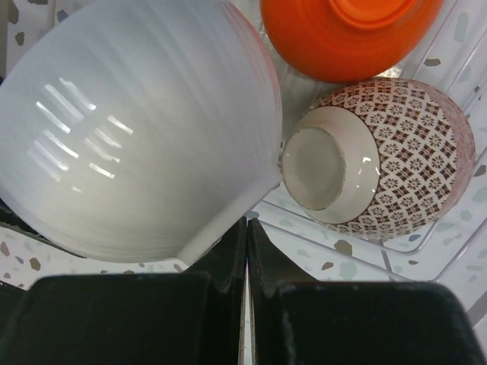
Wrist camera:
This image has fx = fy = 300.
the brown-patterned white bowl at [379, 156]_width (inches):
4.6
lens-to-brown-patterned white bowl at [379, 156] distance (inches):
6.4
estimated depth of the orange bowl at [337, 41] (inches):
6.4
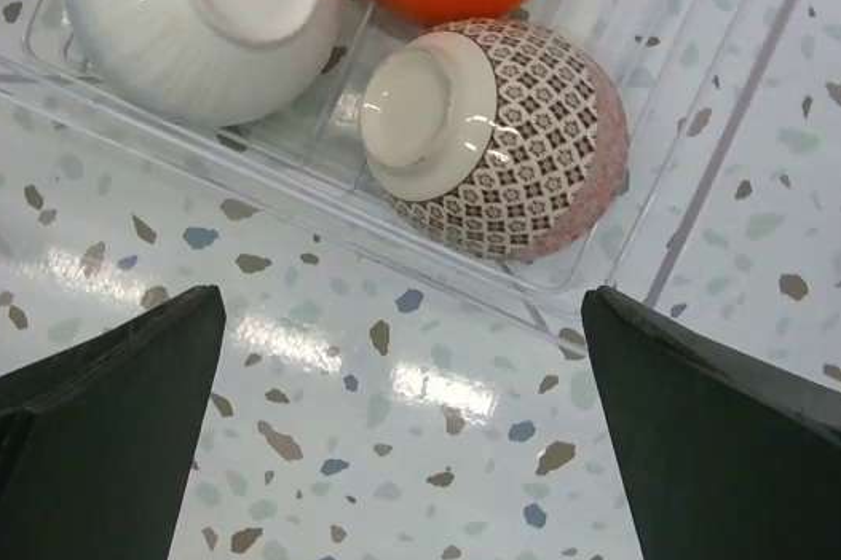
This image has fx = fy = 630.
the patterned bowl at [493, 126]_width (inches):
4.5
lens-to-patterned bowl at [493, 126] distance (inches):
9.9
